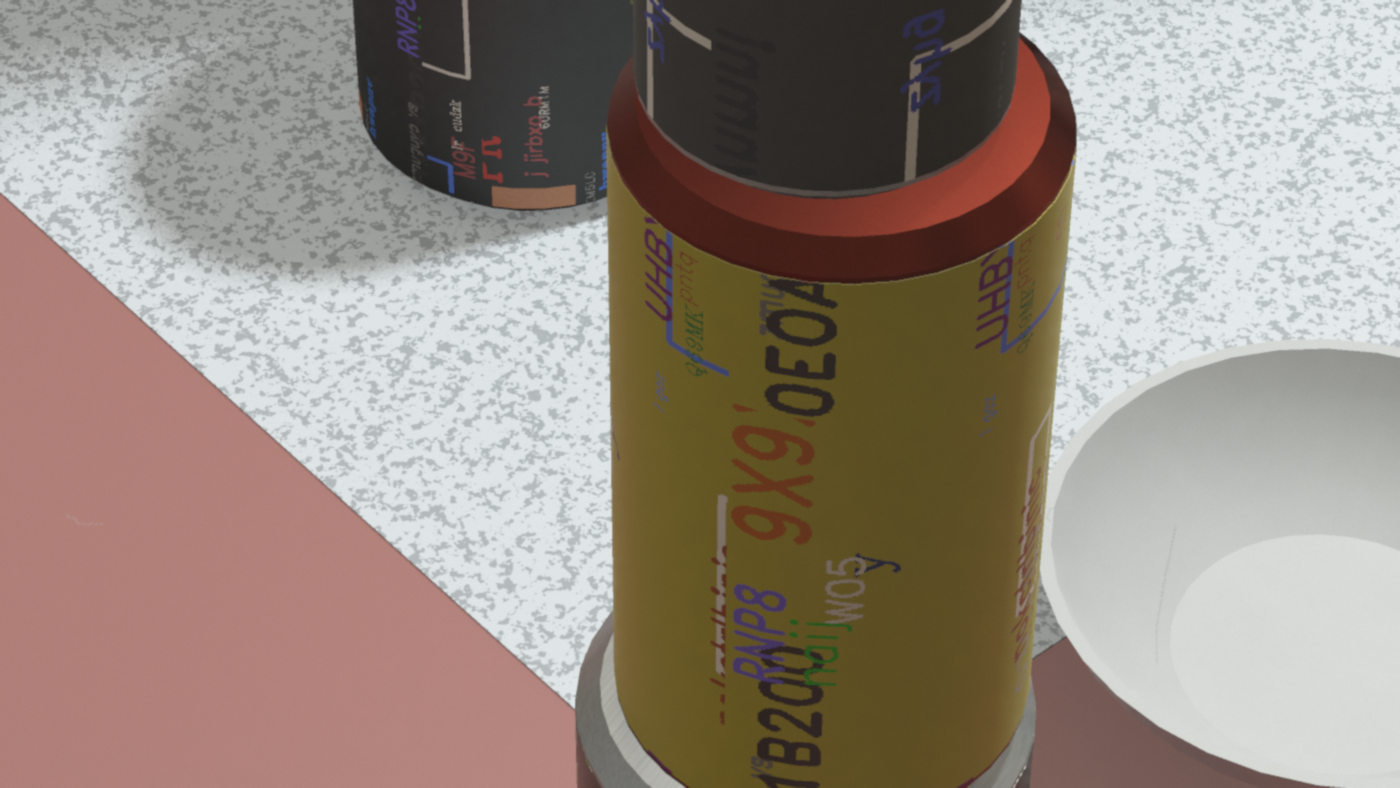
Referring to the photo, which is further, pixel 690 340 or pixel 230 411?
pixel 230 411

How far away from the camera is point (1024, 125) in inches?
22.78

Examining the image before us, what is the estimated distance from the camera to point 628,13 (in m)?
0.930

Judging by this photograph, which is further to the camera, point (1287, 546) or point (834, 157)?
point (1287, 546)

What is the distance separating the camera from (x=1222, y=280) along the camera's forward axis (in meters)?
0.953

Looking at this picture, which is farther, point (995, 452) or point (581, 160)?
point (581, 160)

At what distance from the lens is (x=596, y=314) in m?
0.943

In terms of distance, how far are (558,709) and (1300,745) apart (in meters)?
0.151

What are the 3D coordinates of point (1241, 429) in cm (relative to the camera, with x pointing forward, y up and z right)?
(88.9, -0.8, 11.5)

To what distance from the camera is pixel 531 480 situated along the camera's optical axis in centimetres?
90.5

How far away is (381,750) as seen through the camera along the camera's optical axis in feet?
2.787

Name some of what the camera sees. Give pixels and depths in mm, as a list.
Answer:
- can [833,455]: 585 mm

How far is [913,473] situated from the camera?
590 mm

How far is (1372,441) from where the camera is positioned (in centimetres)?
89.0

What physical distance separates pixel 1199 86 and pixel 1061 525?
18.5 cm

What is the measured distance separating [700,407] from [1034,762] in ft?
0.915

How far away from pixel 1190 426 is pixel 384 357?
0.596 feet

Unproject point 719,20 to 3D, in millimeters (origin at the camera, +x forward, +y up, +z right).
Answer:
(546, 49, 3)
